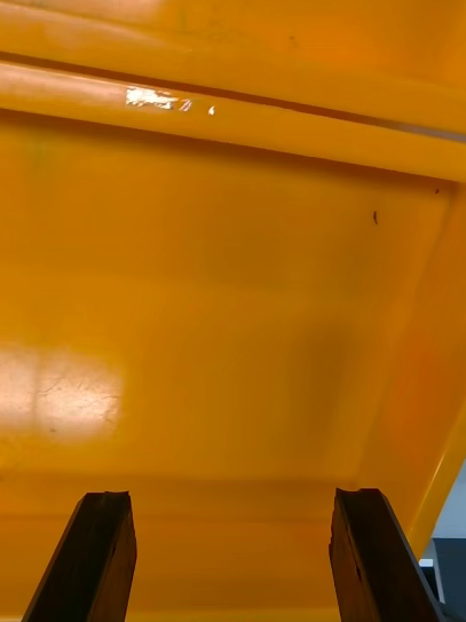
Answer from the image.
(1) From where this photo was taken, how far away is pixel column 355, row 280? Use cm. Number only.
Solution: 26.7
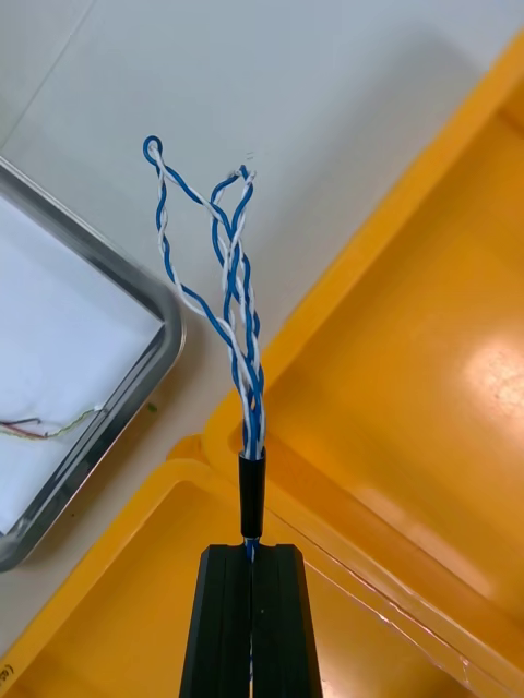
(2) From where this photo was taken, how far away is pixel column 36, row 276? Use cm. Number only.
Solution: 30.4
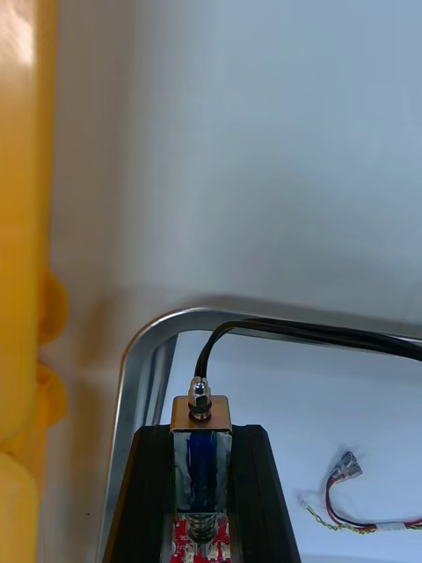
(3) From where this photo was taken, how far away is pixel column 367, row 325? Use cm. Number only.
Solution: 20.6
